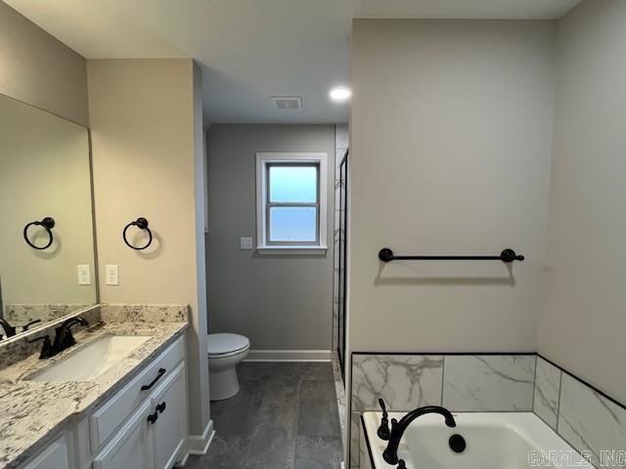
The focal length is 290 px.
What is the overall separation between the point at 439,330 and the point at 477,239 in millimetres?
486

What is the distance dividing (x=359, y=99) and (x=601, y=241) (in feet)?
3.74

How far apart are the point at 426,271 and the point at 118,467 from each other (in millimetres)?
1574

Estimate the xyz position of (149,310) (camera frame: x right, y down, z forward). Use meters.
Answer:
(-0.99, 0.46, 1.73)

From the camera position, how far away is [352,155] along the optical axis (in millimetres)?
1360

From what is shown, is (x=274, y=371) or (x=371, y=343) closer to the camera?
(x=371, y=343)

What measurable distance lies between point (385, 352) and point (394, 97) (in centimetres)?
124

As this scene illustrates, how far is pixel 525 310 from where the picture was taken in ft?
4.65

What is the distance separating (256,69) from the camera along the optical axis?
1.75 metres

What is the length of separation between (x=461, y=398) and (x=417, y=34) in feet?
5.83

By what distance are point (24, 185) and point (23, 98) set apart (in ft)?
1.34

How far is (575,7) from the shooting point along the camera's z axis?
1.23 meters

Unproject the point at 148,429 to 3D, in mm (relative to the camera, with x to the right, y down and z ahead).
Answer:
(-784, 929, 1358)

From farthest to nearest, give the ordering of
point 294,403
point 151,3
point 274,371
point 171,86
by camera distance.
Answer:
point 274,371, point 294,403, point 171,86, point 151,3

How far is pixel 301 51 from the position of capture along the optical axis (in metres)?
1.57

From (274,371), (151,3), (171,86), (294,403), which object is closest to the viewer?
(151,3)

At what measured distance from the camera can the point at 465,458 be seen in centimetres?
134

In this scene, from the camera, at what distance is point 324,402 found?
2340 millimetres

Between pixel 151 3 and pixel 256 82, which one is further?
pixel 256 82

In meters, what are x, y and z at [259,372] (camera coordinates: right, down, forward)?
(-0.52, 1.35, 2.78)

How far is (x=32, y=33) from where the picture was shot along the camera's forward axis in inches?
54.0

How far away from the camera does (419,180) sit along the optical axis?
1.37 m

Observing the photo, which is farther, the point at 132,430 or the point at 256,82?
the point at 256,82
